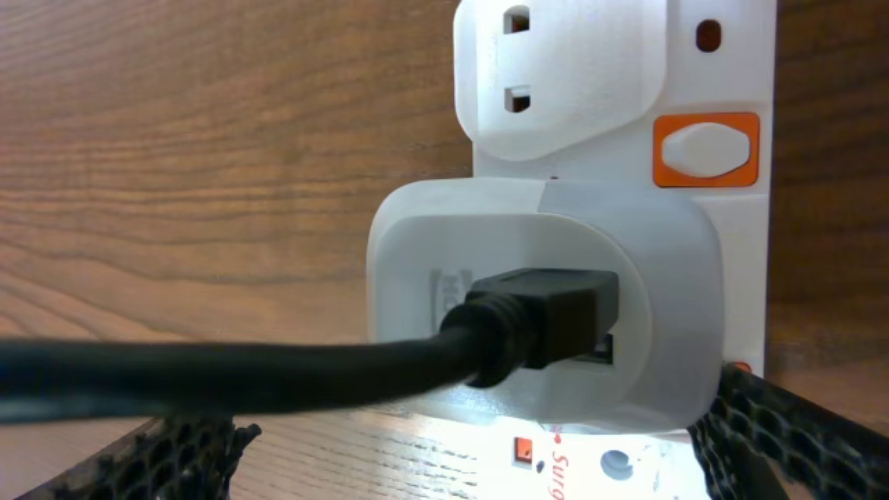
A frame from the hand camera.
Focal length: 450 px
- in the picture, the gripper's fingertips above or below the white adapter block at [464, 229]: below
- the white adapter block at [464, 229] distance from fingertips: 40 mm
